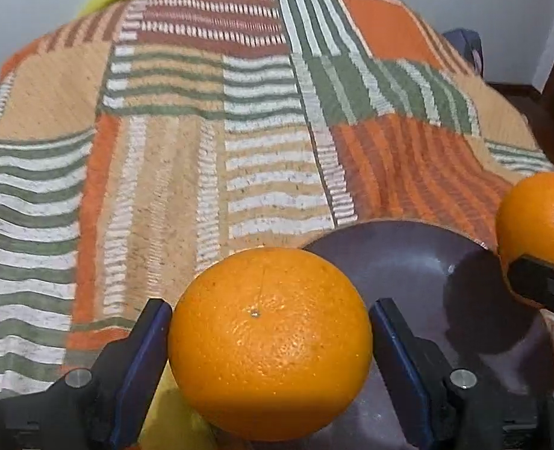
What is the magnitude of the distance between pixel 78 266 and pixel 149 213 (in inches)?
2.52

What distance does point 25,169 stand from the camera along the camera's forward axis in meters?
0.267

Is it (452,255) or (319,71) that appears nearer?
(452,255)

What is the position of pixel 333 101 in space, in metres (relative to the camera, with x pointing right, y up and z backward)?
(0.057, 0.123, -0.353)

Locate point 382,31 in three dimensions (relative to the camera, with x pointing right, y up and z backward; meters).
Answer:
(0.147, 0.266, -0.449)

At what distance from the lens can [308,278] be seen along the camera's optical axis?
0.358 feet

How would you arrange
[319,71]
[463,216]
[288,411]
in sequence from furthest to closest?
[319,71], [463,216], [288,411]

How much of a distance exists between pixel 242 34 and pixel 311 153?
0.674 ft

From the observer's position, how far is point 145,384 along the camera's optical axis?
8.4 centimetres

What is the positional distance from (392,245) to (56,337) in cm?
22.3

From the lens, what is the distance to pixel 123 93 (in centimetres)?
31.3

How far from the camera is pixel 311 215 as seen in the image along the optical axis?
266 mm

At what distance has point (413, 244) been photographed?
0.755 ft

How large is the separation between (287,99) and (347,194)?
0.430 ft

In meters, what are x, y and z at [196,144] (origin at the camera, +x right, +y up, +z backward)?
(-0.069, 0.068, -0.304)

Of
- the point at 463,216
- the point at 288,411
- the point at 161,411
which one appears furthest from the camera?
the point at 463,216

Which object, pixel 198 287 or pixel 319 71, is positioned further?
pixel 319 71

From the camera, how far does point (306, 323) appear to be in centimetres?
9.9

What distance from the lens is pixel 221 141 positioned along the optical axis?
1.048 ft

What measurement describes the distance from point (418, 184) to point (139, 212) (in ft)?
0.749

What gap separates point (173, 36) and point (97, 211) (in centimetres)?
22.9

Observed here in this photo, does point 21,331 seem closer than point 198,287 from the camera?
No

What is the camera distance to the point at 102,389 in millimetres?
71
